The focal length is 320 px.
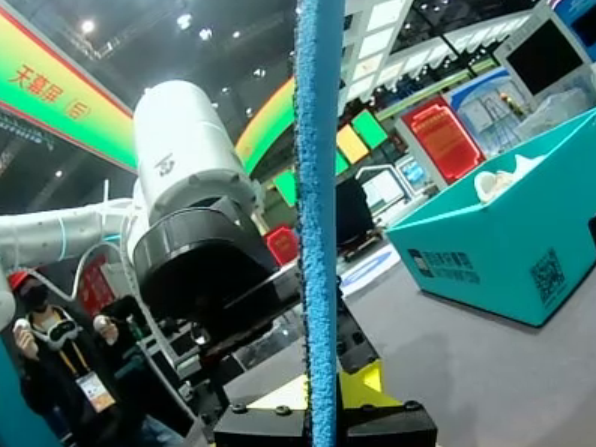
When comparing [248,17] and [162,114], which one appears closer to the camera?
[162,114]

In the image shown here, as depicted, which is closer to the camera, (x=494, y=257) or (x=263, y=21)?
(x=494, y=257)

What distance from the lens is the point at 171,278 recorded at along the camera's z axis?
0.515 feet

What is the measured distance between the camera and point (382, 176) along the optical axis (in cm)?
769.3

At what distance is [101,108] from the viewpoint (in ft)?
16.451

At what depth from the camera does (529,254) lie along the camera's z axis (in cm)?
24.0

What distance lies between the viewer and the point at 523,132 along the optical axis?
5440mm

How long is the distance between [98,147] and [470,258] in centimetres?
704.4

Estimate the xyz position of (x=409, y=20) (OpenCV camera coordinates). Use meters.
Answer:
(2.768, -5.536, 6.872)

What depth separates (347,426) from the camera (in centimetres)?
6.9

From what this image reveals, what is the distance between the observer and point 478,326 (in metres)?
0.329

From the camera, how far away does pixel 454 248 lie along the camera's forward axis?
1.145 feet

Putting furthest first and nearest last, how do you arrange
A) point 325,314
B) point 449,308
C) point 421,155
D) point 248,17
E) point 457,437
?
point 421,155
point 248,17
point 449,308
point 457,437
point 325,314

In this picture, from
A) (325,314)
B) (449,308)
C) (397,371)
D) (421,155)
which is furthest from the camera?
(421,155)

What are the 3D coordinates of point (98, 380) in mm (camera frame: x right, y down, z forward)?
(-895, 645, 1066)

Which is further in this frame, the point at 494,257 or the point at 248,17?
the point at 248,17

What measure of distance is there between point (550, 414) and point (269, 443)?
21.5cm

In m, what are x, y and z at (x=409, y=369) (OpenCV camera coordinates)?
(0.137, 0.180, 0.347)

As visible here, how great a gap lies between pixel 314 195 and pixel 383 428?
0.197 ft

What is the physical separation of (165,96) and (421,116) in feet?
26.083

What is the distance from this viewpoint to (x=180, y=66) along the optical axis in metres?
5.721

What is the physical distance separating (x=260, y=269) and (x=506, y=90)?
852.9cm

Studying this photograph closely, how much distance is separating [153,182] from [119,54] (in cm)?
628.2
